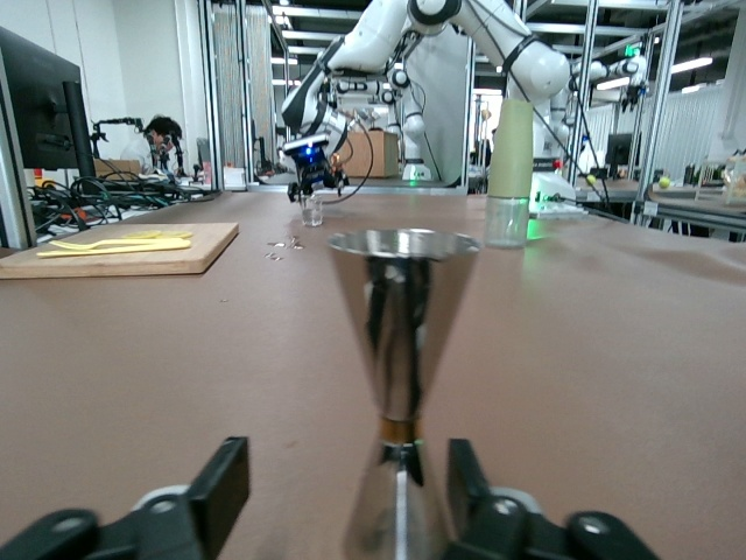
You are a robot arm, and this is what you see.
how far is the small metal jigger off the gripper centerline, left or right? Round it.
About 2 cm to the right.
up or down, tool frame, gripper line to the small metal jigger, how far
Round it.
That's 7 cm up, gripper frame.
